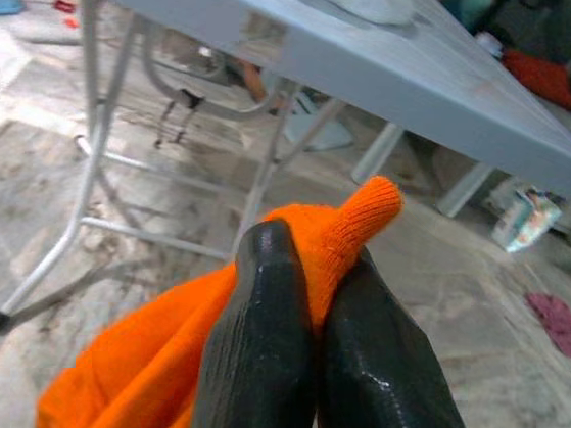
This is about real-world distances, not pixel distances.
- Distance between point [542, 153] and point [133, 200] please
No need to be exact.
- ~37 in.
- From the camera's point of view, which is nearer: point [87, 83] or point [83, 362]?
- Point [83, 362].
- is point [334, 286] nearer to camera compared to point [556, 134]
(yes/no)
- Yes.
